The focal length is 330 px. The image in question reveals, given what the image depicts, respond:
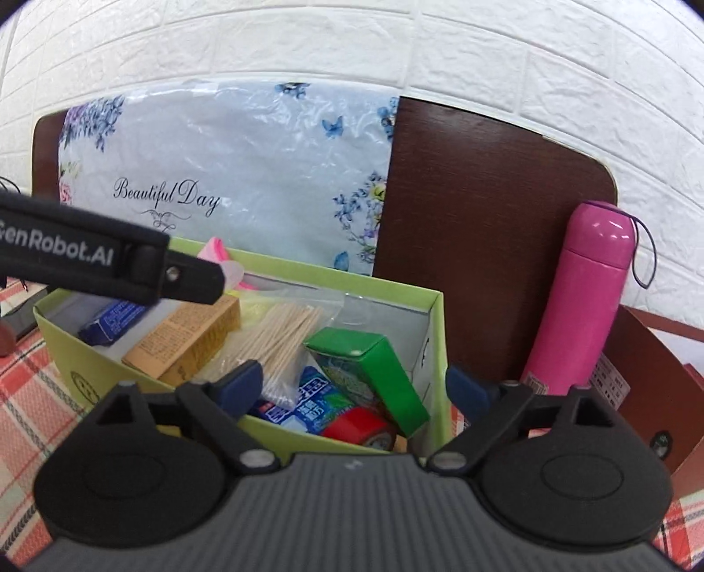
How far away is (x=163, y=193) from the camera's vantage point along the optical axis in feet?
0.975

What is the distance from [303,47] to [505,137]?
0.645ft

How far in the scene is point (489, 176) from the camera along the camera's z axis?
0.236m

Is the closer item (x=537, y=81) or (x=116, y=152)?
(x=537, y=81)

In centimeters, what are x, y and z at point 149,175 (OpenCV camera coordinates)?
(-22.4, -12.1, 29.3)

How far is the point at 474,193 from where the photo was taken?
0.244 m

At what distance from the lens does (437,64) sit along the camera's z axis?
22.8cm

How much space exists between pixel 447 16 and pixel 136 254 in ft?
0.987

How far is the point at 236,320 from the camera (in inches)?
7.78

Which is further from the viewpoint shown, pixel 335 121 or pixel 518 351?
pixel 518 351

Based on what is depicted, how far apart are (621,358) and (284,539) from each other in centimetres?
33.0

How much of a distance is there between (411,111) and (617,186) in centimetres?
21.2

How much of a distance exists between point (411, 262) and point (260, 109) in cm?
18.9

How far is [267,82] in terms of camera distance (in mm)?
244

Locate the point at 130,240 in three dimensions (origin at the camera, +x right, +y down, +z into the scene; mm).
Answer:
(-54, -11, 65)

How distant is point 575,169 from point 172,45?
1.425 feet

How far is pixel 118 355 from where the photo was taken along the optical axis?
0.175 metres

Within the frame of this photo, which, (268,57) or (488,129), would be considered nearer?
(488,129)

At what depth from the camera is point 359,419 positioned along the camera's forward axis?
156 mm

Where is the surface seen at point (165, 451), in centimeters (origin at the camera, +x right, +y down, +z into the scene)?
(-3.8, 3.4, 5.2)

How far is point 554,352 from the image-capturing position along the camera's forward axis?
0.224 metres
